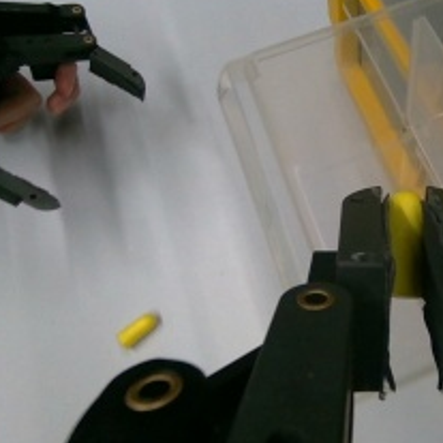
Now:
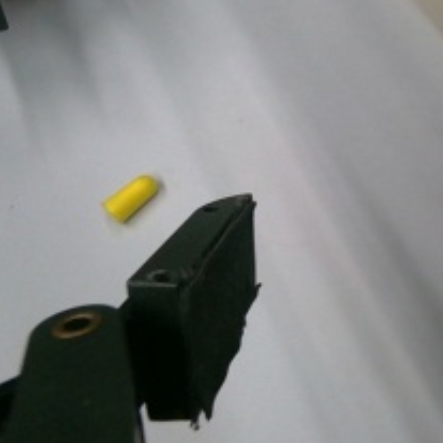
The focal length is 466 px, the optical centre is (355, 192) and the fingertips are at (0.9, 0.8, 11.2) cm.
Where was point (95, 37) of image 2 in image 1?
[125, 183]
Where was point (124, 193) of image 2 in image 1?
[132, 328]
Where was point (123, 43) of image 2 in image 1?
[144, 193]
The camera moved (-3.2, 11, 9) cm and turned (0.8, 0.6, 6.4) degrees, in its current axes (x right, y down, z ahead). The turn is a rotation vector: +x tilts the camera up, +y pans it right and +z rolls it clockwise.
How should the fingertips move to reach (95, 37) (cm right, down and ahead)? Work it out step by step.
Same point in image 1: (125, 183)
Lens distortion: small
Without the rotation = (125, 183) rotated by (-0.8, -0.6, -6.4) degrees = (120, 216)
Disparity in y = 216 - 37 = 179 px
Pixels from centre = 216 - 192 = 24 px
Depth = (focal length × move down - pixels from centre × move ahead) / disparity = (466 × 11 - 24 × 9) / 179 = (5126 - 216) / 179 = 4910 / 179 = 27.4 cm
Right of the camera ≈ -15.5 cm
Down from the camera ≈ -9.2 cm
From the fingertips = (right, down, depth) - fingertips = (-15.5, -9.2, 27.4) - (0.9, 0.8, 11.2) = (-16.4, -10.0, 16.2) cm
Would closing now pinch that exact spot? no
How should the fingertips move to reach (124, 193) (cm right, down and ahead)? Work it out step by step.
Same point in image 1: (132, 328)
Lens distortion: small
Without the rotation = (132, 328) rotated by (-0.8, -0.6, -6.4) degrees = (142, 360)
Disparity in y = 360 - 193 = 167 px
Pixels from centre = 360 - 192 = 168 px
Depth = (focal length × move down - pixels from centre × move ahead) / disparity = (466 × 11 - 168 × 9) / 167 = (5126 - 1512) / 167 = 3614 / 167 = 21.6 cm
Right of the camera = (x - centre x) × depth / focal length = (124 - 355) × 21.6 / 466 = -10.7 cm
Down from the camera = (y - centre y) × depth / focal length = (193 - 192) × 21.6 / 466 = 0.0 cm
From the fingertips = (right, down, depth) - fingertips = (-10.7, 0.0, 21.6) - (0.9, 0.8, 11.2) = (-11.6, -0.8, 10.4) cm
Would closing now pinch that exact spot? no
